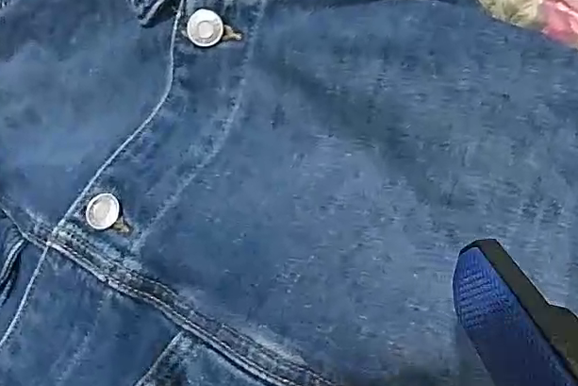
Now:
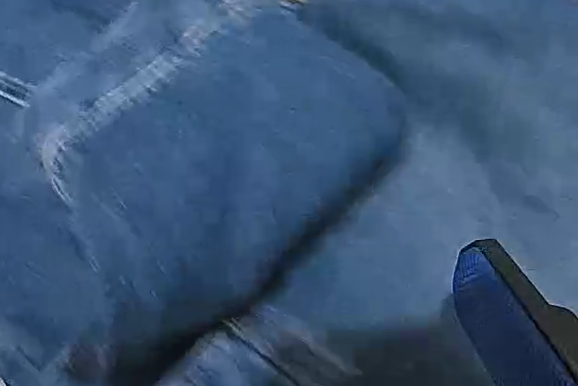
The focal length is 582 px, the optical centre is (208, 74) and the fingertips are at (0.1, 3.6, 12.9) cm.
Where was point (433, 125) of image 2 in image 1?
[359, 138]
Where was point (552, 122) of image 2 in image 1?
[467, 127]
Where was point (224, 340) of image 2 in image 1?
[186, 340]
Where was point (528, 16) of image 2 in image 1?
[441, 35]
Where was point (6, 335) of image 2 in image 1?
[3, 348]
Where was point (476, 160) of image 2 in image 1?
[399, 167]
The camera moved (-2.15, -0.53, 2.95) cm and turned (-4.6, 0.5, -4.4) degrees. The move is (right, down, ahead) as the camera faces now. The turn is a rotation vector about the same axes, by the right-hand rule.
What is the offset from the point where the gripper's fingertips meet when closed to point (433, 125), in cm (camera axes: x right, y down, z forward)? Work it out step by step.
Match in image 1: (359, 138)
Lens distortion: too large to triangulate
Depth ≈ 18.4 cm
Right of the camera ≈ 7.5 cm
Down from the camera ≈ 1.7 cm
Offset = (right, down, depth) − fingertips = (7.5, 1.7, 18.4) − (0.1, 3.6, 12.9) = (7.4, -1.9, 5.5) cm
Between the fingers? no
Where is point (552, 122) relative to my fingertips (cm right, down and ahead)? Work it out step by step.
Match in image 1: (467, 127)
Lens distortion: too large to triangulate
Depth ≈ 16.1 cm
Right of the camera ≈ 10.9 cm
Down from the camera ≈ 1.5 cm
Offset = (right, down, depth) − fingertips = (10.9, 1.5, 16.1) − (0.1, 3.6, 12.9) = (10.8, -2.1, 3.2) cm
Between the fingers? no
